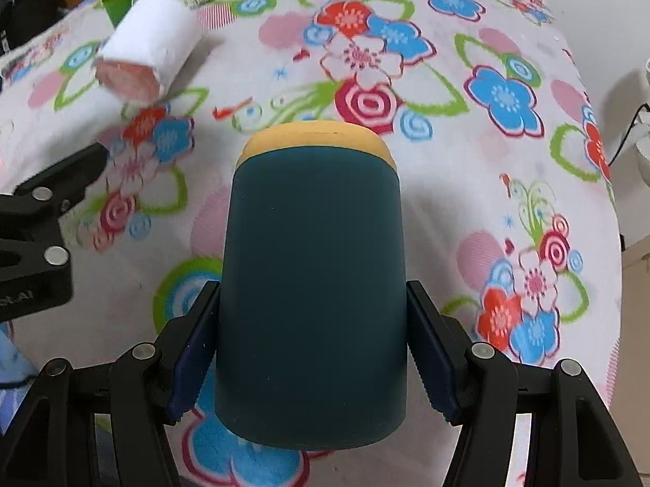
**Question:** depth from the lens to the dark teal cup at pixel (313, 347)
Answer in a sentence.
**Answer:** Along the camera's viewing axis, the dark teal cup at pixel (313, 347) is 7.9 centimetres out.

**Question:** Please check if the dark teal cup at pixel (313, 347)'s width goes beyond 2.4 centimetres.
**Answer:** Yep

